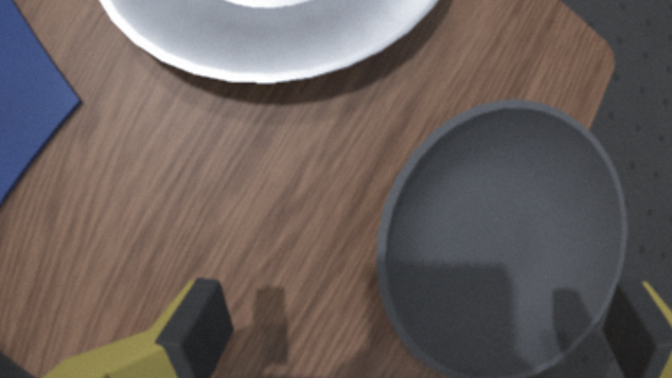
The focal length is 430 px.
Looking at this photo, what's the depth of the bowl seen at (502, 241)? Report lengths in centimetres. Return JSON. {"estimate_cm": 17.0}
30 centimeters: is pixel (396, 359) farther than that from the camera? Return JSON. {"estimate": false}
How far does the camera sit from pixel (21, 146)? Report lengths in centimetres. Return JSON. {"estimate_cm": 14.4}
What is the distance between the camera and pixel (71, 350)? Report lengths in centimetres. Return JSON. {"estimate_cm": 15.4}
